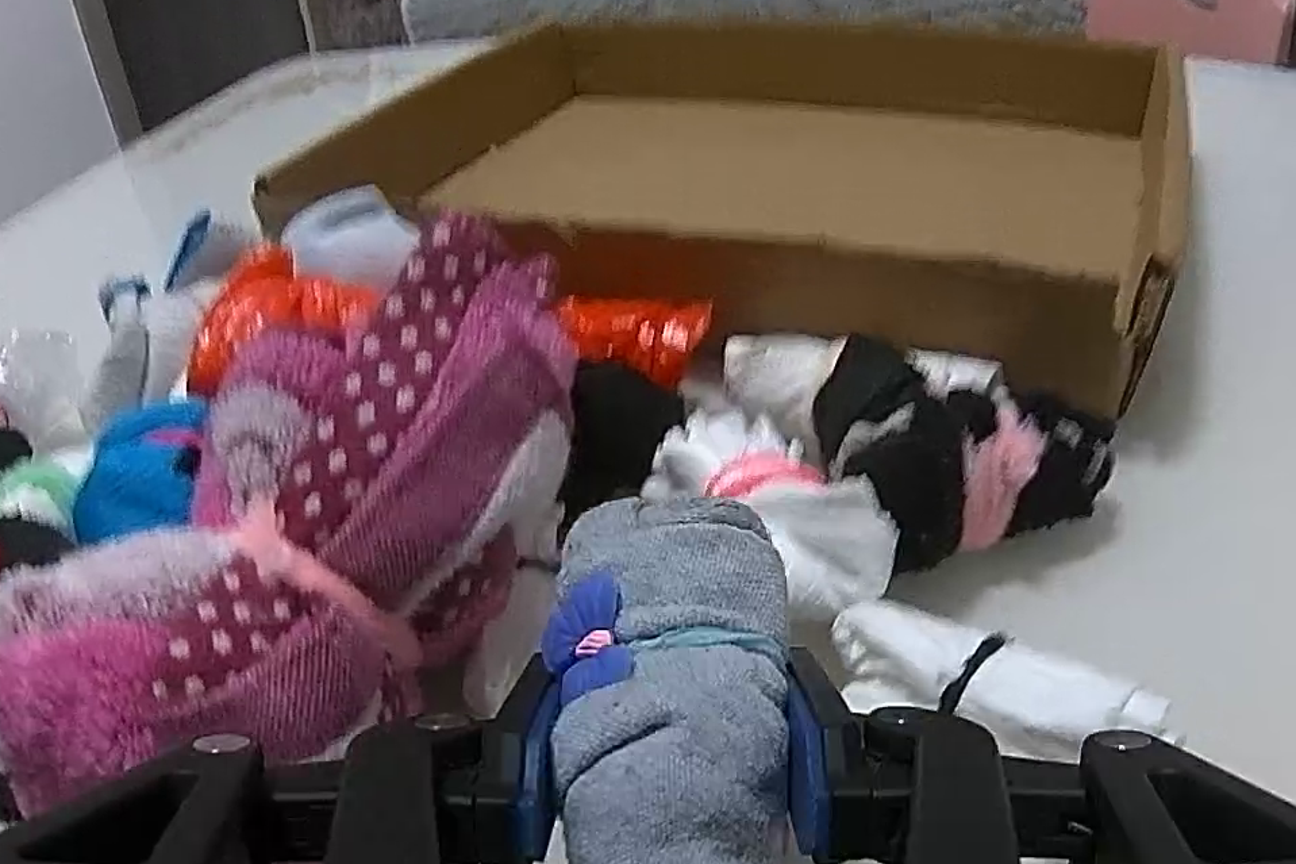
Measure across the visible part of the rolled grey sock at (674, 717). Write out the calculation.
True size ≈ 2.7 cm
Edges: (560, 720), (784, 715)
Size in the image = √((784 − 560)² + (720 − 715)²) = 224 px
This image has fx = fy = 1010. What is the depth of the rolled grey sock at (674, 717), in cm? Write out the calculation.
Distance = focal length × true size / size in the image = 1010 × 2.7 / 224 = 12.2 cm
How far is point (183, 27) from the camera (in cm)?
215.8
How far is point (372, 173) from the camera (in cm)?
41.6
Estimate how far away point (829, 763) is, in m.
0.10
